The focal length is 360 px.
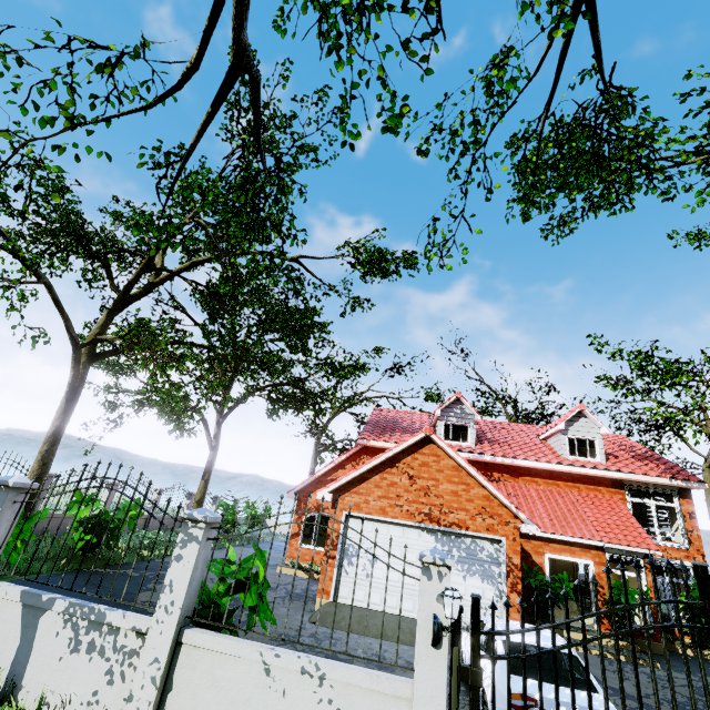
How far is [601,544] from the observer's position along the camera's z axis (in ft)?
44.9

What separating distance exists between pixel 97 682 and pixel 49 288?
11039 mm

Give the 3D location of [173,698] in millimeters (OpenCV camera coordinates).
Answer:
(-2169, 4107, 4246)

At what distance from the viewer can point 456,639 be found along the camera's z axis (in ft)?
13.6

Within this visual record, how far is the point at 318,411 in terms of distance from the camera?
22016 mm

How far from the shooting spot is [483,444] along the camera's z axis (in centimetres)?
1861

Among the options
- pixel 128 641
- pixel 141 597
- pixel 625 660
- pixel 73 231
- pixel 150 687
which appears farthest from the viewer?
pixel 73 231

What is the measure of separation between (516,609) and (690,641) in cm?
1010

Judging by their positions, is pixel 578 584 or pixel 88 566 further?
pixel 88 566

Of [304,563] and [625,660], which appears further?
[304,563]

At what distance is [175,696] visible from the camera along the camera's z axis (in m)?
4.25

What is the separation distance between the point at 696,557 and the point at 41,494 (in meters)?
25.9

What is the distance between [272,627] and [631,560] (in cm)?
1365

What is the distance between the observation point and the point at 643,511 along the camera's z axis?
1872cm

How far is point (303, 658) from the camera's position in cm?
425

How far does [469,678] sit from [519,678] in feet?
6.50

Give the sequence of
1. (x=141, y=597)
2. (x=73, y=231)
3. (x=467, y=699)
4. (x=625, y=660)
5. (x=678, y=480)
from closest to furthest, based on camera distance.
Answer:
(x=467, y=699) < (x=141, y=597) < (x=625, y=660) < (x=73, y=231) < (x=678, y=480)

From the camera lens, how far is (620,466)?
16.6m

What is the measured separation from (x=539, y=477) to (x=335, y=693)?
1596cm

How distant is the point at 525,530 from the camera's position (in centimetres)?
1080

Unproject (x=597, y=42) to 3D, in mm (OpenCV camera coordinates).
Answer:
(4262, -5491, 6242)

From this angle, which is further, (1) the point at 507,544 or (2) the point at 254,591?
(1) the point at 507,544

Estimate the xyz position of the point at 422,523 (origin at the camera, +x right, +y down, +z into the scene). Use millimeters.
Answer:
(2173, 5441, 11492)
